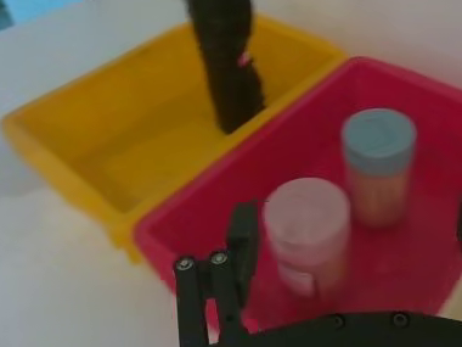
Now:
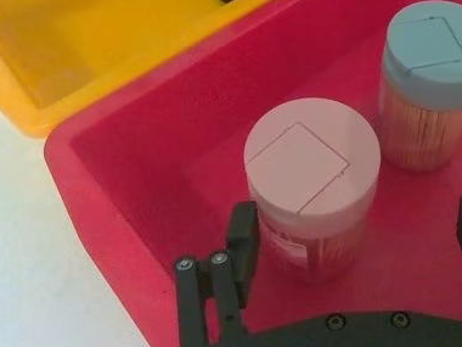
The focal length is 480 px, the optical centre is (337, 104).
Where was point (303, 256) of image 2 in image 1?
[308, 285]
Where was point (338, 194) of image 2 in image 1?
[324, 229]
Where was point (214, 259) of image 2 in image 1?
on the gripper
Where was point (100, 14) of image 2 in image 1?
[133, 154]
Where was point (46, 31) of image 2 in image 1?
[95, 171]
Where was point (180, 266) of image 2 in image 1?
on the gripper
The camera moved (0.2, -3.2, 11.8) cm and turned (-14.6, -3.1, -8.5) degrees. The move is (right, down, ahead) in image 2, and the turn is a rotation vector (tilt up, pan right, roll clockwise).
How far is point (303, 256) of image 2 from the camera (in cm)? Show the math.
Match in image 1: (308, 285)
Lens distortion: small
Without the rotation = (308, 285) rotated by (14.6, 3.1, 8.5) degrees = (319, 151)
Disparity in y = 151 - 256 = -105 px
Pixels from centre = 151 - 104 = 47 px
Depth = (focal length × move down - pixels from centre × move ahead) / disparity = (480 × (-3.2) - 47 × 11.8) / (-105) = (-1536 - 554.6) / (-105) = -2090.6 / (-105) = 19.9 cm
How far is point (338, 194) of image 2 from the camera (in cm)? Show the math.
Match in image 1: (324, 229)
Lens distortion: small
Without the rotation = (324, 229) rotated by (14.6, 3.1, 8.5) degrees = (341, 103)
Disparity in y = 103 - 194 = -91 px
Pixels from centre = 103 - 104 = -1 px
Depth = (focal length × move down - pixels from centre × move ahead) / disparity = (480 × (-3.2) - (-1) × 11.8) / (-91) = (-1536 - (-11.8)) / (-91) = -1524.2 / (-91) = 16.7 cm
